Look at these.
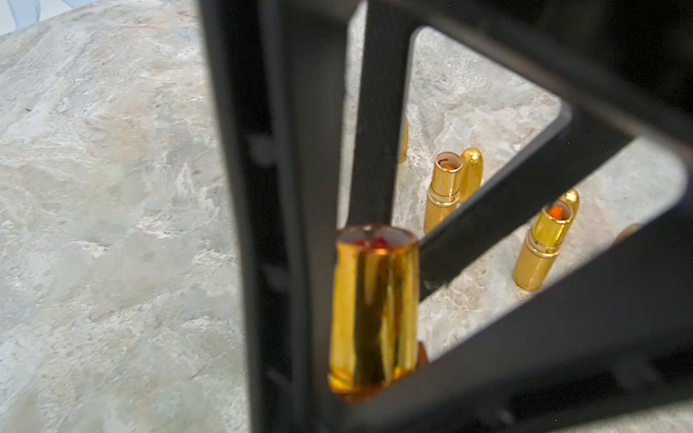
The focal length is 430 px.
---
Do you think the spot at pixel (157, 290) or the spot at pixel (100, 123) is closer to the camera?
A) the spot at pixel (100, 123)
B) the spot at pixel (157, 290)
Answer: B) the spot at pixel (157, 290)
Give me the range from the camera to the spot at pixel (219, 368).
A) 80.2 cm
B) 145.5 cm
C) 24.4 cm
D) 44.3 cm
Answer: C) 24.4 cm
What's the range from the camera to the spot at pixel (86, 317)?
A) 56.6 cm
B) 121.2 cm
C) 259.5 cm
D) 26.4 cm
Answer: D) 26.4 cm
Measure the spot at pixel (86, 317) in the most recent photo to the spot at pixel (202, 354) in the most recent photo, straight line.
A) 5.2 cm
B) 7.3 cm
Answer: B) 7.3 cm
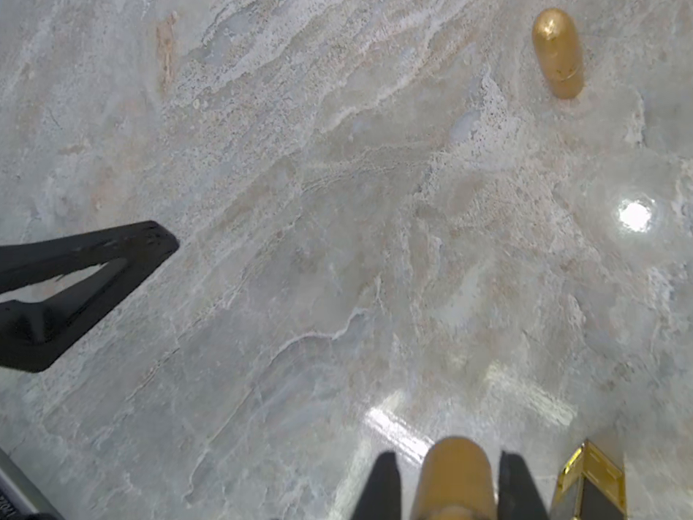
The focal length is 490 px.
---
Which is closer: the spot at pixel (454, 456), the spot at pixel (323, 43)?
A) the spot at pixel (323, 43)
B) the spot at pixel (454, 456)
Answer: B) the spot at pixel (454, 456)
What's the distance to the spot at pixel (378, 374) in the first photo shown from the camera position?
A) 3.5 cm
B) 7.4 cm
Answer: B) 7.4 cm
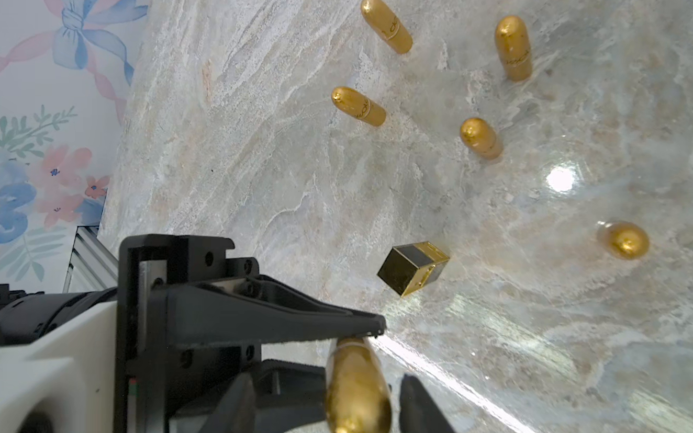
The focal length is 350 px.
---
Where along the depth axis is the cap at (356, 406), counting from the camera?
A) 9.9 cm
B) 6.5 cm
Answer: A) 9.9 cm
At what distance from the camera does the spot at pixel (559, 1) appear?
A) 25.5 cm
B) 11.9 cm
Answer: A) 25.5 cm
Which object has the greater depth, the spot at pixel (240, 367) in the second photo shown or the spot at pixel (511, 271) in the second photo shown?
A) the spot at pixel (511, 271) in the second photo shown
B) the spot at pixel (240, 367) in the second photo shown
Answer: B) the spot at pixel (240, 367) in the second photo shown
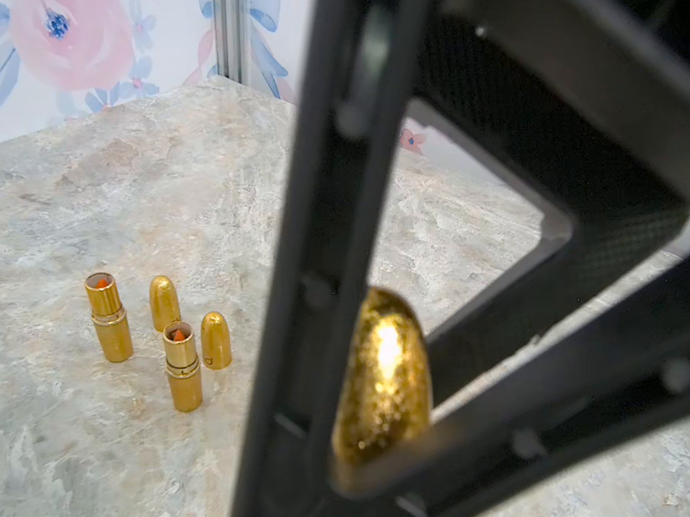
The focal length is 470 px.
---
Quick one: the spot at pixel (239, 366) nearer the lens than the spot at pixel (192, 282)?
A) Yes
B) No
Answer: A) Yes
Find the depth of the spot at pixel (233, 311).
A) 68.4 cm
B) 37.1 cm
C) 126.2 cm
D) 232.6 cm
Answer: B) 37.1 cm
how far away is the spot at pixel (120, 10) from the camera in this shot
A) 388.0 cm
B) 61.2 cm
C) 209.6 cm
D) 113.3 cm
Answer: B) 61.2 cm
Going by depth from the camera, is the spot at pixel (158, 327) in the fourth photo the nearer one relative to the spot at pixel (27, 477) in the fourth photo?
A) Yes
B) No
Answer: B) No
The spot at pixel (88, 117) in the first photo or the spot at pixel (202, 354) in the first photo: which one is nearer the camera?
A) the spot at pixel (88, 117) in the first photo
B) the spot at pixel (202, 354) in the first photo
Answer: B) the spot at pixel (202, 354) in the first photo
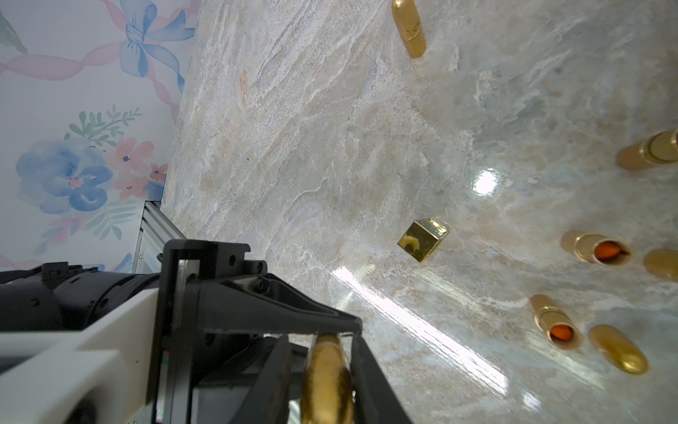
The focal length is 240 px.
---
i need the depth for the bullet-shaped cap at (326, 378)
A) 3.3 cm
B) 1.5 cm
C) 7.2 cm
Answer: C) 7.2 cm
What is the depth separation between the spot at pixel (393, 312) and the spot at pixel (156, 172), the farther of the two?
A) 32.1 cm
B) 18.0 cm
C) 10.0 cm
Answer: A) 32.1 cm
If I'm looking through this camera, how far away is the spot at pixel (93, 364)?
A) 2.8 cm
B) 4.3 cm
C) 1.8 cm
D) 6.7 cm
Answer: D) 6.7 cm
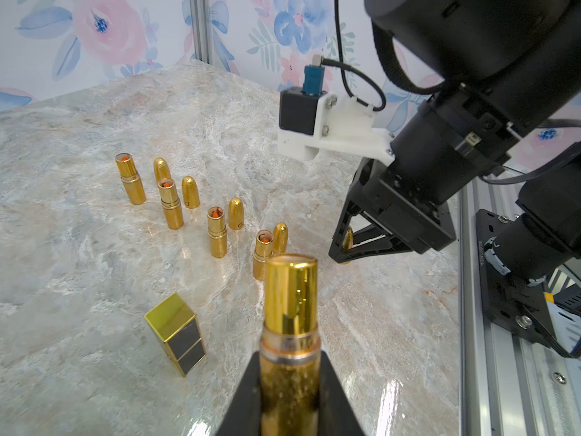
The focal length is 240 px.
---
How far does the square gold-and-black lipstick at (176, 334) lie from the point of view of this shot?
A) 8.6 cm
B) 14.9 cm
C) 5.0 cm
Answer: B) 14.9 cm
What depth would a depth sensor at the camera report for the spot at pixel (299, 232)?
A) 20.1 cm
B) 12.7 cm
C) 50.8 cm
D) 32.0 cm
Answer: D) 32.0 cm
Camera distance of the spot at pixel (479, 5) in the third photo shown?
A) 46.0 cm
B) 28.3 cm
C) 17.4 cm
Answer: B) 28.3 cm
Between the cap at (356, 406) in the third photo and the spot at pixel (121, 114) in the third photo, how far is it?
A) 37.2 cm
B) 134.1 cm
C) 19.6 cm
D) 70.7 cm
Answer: D) 70.7 cm
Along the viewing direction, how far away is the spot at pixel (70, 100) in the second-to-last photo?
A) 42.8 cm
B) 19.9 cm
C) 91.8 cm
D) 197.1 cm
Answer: A) 42.8 cm
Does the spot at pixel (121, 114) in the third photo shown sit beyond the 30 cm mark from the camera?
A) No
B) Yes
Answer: B) Yes
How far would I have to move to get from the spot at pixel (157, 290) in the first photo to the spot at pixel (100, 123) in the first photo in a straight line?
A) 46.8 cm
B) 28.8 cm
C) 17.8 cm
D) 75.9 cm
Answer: C) 17.8 cm
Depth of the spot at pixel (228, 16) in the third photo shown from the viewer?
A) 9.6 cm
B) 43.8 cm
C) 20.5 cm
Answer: B) 43.8 cm
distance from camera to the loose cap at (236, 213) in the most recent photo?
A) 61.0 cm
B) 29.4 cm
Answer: B) 29.4 cm
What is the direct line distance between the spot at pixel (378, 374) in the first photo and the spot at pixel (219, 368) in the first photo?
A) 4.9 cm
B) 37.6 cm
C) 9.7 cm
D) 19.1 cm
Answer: D) 19.1 cm
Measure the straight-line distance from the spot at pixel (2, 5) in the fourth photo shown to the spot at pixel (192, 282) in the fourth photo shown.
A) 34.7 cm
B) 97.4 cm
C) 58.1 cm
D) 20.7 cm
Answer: A) 34.7 cm
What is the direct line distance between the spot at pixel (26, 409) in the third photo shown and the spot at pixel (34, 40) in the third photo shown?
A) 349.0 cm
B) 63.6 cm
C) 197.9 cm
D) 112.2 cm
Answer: B) 63.6 cm
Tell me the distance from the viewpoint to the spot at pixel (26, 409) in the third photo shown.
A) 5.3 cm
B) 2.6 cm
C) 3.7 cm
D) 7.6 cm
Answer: D) 7.6 cm
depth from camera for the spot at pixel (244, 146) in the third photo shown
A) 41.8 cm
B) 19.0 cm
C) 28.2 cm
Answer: A) 41.8 cm
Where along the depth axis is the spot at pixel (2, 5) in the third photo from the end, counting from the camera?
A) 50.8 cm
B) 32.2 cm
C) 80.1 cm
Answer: A) 50.8 cm
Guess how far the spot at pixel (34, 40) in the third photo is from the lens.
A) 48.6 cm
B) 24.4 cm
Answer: A) 48.6 cm
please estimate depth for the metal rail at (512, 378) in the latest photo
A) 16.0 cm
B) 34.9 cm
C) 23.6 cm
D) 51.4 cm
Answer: C) 23.6 cm
